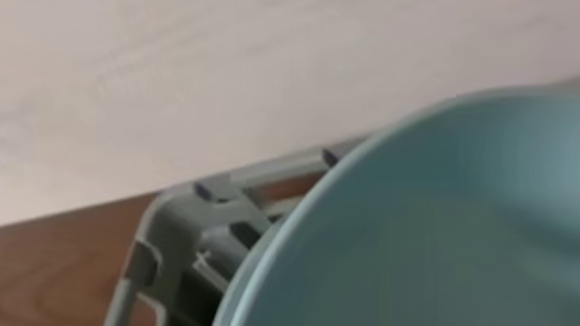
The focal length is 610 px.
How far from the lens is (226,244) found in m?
0.423

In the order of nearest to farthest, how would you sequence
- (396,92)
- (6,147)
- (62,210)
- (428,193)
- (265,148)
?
(428,193), (396,92), (265,148), (6,147), (62,210)

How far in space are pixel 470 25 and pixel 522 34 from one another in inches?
1.18

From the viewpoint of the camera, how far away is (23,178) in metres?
0.632

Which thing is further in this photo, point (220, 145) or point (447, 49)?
point (220, 145)

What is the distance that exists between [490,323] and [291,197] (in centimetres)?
24.3

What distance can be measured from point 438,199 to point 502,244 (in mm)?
22

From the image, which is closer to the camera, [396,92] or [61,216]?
[396,92]

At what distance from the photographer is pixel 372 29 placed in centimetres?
39.3

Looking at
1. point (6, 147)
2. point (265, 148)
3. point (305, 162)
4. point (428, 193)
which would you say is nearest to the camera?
point (428, 193)

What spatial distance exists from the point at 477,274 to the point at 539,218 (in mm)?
19

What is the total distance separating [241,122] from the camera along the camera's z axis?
1.600 feet

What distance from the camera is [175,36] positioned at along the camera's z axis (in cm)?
42.8

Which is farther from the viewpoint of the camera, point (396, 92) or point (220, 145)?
point (220, 145)

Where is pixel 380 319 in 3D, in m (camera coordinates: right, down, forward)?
(0.020, 0.035, 0.138)

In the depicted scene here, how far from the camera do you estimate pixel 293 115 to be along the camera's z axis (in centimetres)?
46.8

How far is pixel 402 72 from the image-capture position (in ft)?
1.365

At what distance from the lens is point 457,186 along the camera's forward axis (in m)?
0.143

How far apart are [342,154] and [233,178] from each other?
7.1cm

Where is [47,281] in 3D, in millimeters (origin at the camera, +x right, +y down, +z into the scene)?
(-252, 124, 603)

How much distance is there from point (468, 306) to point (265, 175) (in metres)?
0.226

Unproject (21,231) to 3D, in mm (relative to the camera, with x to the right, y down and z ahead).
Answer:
(-324, 83, 699)

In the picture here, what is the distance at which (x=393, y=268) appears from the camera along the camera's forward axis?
13.9cm
